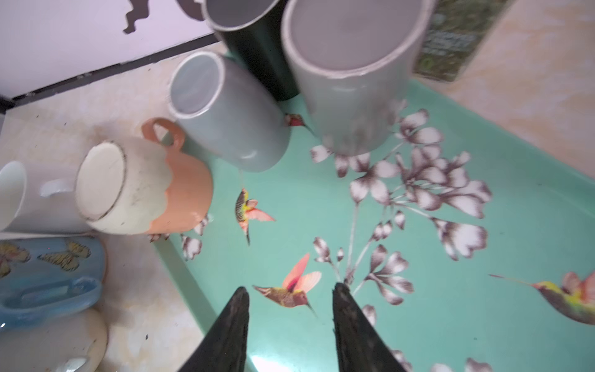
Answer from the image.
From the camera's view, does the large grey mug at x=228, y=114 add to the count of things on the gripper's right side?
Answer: No.
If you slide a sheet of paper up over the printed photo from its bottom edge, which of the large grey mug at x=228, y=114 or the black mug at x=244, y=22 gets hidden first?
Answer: The large grey mug.
